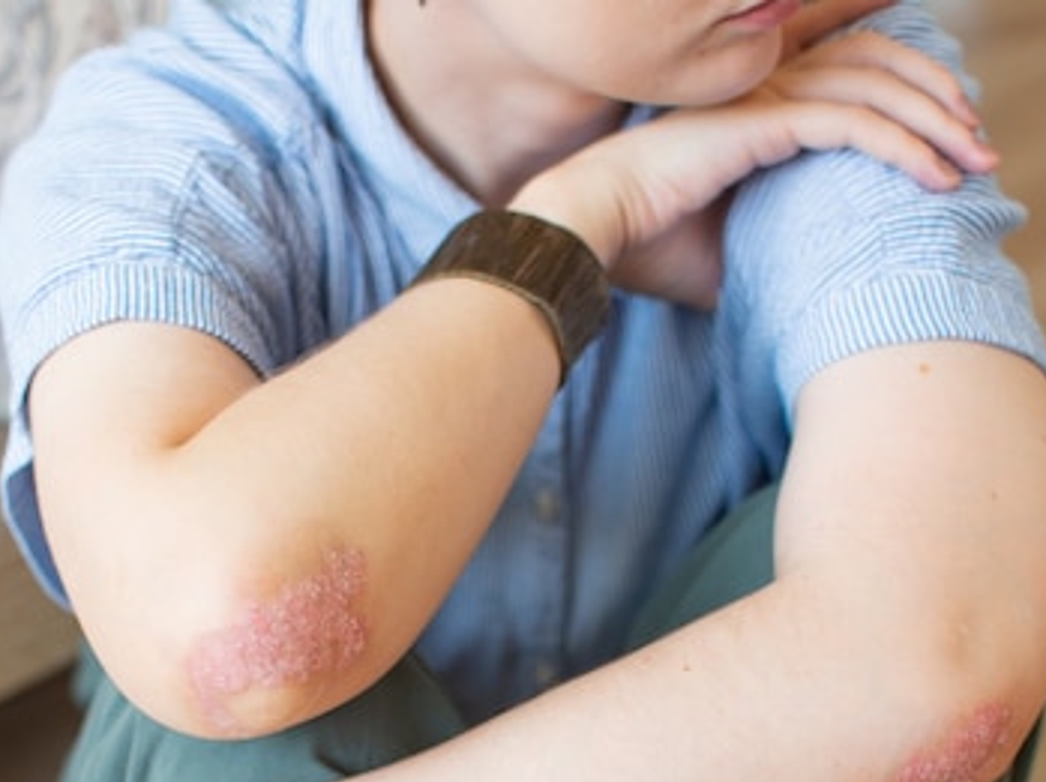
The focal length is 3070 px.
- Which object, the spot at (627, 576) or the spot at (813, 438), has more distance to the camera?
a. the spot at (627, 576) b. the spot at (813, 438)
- a.
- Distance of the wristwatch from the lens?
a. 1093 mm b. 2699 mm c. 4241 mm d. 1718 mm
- a.
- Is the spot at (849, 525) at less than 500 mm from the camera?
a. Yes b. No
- b.
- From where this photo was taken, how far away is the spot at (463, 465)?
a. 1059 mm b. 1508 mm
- a.
